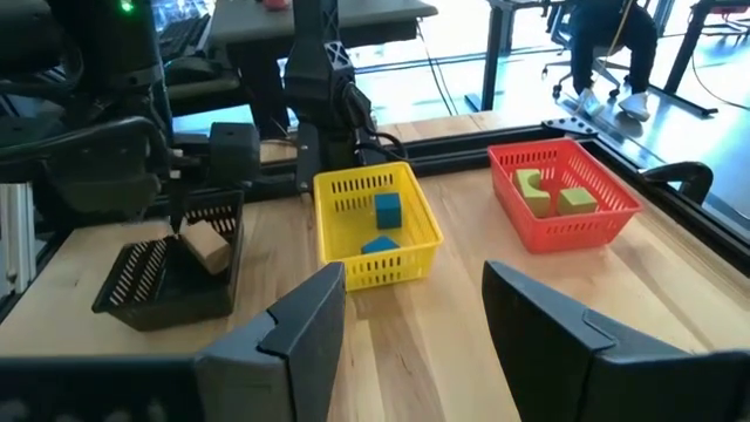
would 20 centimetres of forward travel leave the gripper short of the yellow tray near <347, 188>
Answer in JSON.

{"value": true}

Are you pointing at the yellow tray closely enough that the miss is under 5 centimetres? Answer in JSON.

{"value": false}

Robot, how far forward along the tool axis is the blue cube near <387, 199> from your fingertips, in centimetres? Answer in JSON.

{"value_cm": 32.7}

